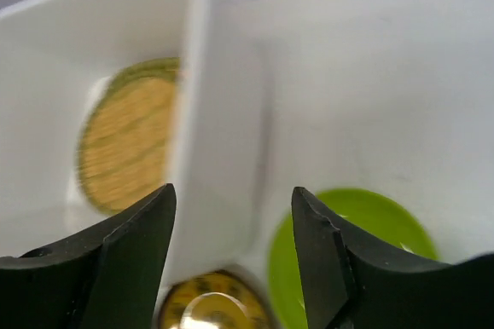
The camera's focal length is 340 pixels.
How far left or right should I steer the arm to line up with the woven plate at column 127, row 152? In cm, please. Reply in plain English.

Just about 13.6 cm to the left.

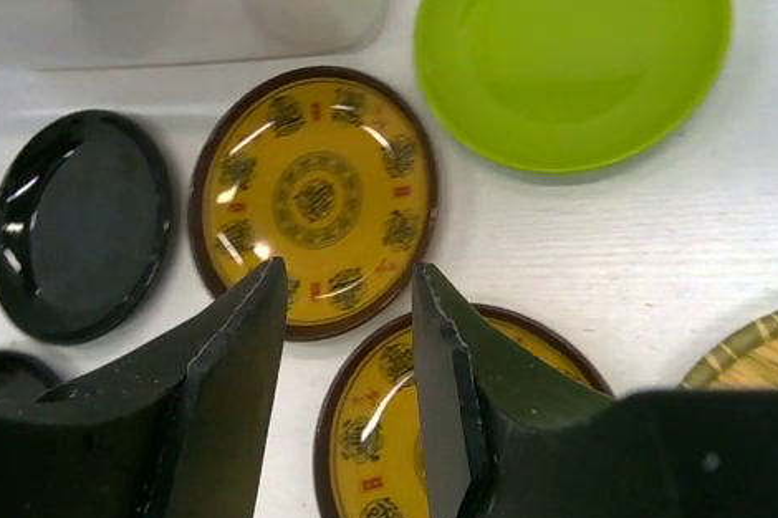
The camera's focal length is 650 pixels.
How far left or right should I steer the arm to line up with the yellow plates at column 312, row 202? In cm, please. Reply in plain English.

Just about 3.0 cm to the left.

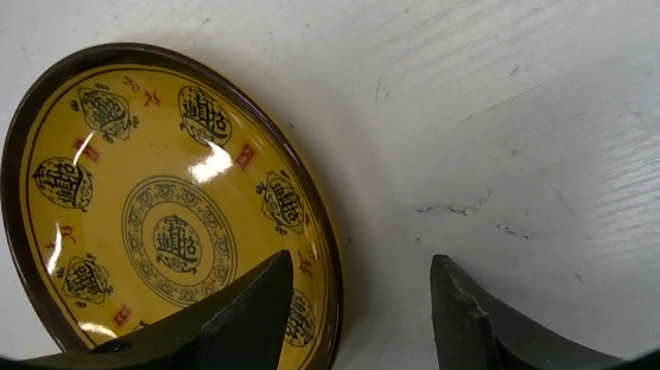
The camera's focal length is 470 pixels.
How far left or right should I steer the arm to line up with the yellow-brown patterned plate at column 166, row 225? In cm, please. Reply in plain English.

Just about 7.7 cm to the left.

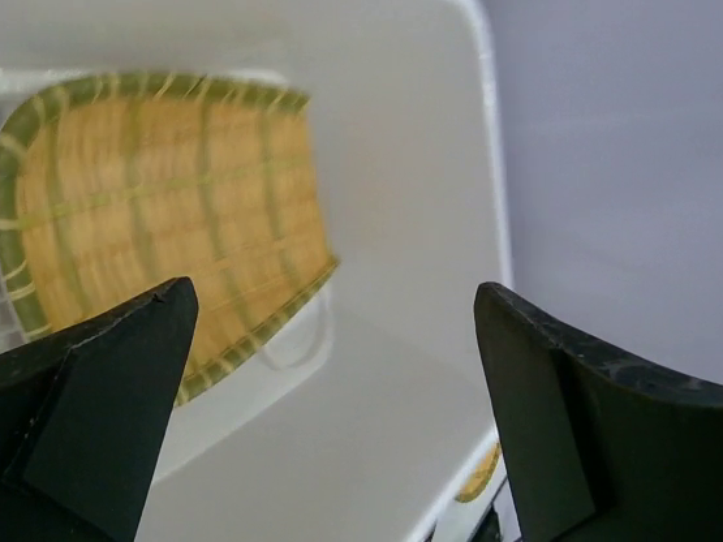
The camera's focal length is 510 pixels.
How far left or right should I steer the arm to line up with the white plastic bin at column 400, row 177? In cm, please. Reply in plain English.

Just about 3.8 cm to the right.

